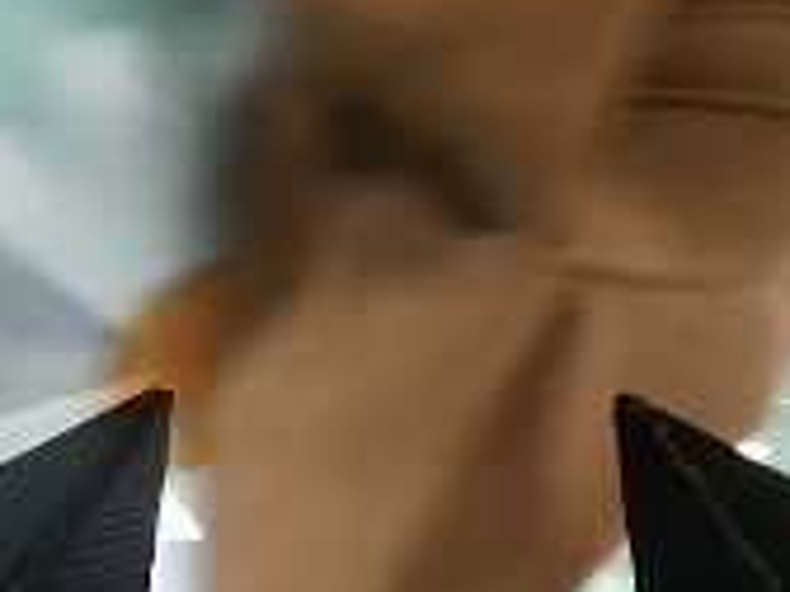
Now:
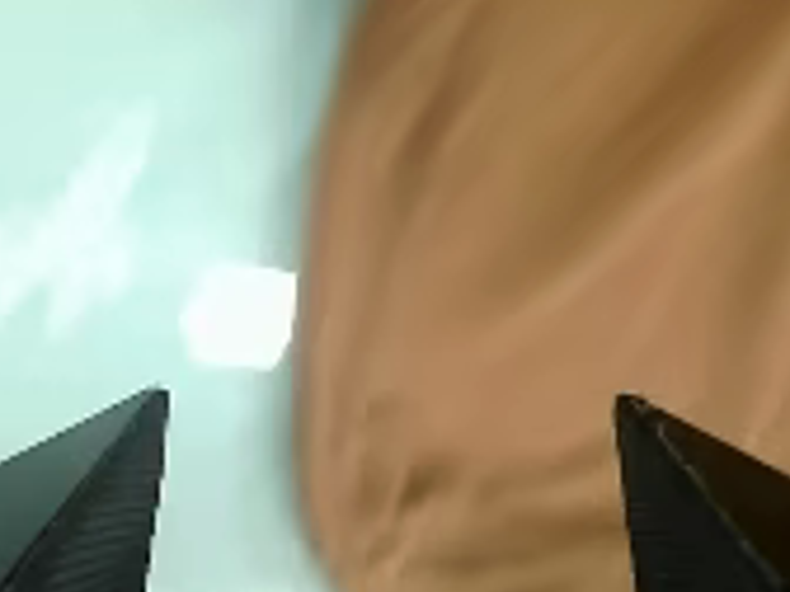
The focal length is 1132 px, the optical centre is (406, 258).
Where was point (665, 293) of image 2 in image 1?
[330, 379]
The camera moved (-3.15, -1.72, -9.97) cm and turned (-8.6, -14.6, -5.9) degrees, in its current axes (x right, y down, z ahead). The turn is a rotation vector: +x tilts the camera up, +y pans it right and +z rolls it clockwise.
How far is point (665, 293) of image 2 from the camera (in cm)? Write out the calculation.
In image 1: (330, 379)
Lens distortion: small
Without the rotation = (330, 379) rotated by (8.6, 14.6, 5.9) degrees = (617, 215)
Shift in y = 215 - 293 = -78 px
Pixels from centre = 215 - 258 = -43 px
Depth = (focal length * move down - pixels from centre * move ahead) / shift = (1132 * (-1.72) - (-43) * (-9.97)) / (-78) = (-1947.04 - 428.71) / (-78) = -2375.75 / (-78) = 30.5 cm
